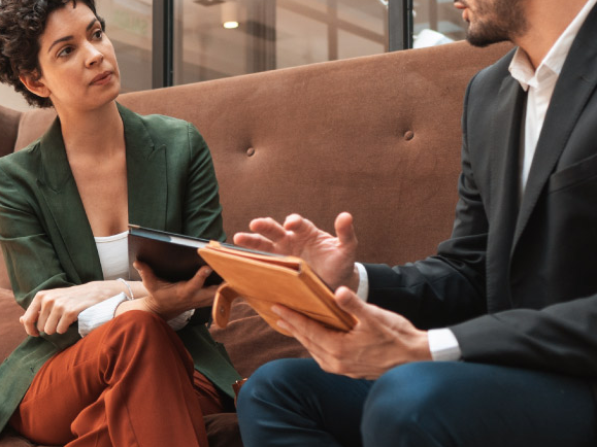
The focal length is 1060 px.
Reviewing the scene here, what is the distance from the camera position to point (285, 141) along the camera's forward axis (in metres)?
2.21

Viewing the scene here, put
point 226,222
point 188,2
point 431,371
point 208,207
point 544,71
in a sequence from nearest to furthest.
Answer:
point 431,371 → point 544,71 → point 208,207 → point 226,222 → point 188,2

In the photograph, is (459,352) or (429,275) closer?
(459,352)

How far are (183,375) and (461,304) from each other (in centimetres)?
38

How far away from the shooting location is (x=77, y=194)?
188 cm

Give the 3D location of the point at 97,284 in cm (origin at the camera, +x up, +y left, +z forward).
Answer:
(-10, 32, 169)

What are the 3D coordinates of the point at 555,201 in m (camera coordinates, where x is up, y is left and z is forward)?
(0.03, -0.27, 1.23)

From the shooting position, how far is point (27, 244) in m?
1.81

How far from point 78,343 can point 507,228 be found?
658 mm

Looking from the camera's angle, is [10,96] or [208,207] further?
[10,96]

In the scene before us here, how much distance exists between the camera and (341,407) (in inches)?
50.9

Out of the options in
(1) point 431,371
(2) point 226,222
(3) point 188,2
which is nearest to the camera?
(1) point 431,371

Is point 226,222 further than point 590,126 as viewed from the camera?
Yes

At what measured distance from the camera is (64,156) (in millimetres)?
1928

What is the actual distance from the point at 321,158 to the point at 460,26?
828 mm

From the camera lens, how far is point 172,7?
3270mm

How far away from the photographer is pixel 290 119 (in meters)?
2.21

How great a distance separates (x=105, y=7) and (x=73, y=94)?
5.25ft

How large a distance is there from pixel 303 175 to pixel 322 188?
2.0 inches

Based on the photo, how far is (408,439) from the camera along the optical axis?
1.07m

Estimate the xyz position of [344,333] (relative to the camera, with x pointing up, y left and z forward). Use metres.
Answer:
(-0.11, -0.05, 1.14)

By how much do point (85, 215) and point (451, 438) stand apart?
3.18ft

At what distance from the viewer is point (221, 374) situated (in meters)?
1.70
